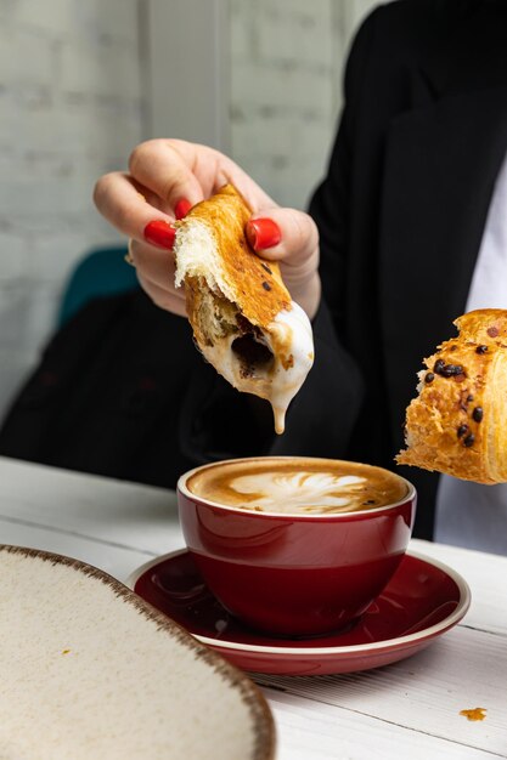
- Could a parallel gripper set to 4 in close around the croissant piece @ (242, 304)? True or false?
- true
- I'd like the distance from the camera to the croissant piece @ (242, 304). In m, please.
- About 0.642 m.
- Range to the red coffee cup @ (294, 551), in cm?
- 62.5 cm, roughly.
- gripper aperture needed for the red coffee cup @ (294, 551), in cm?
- 9.1 cm, roughly.
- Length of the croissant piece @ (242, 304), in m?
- I make the croissant piece @ (242, 304) about 0.106 m.
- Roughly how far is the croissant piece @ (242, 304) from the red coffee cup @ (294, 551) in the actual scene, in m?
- Close to 0.109 m.
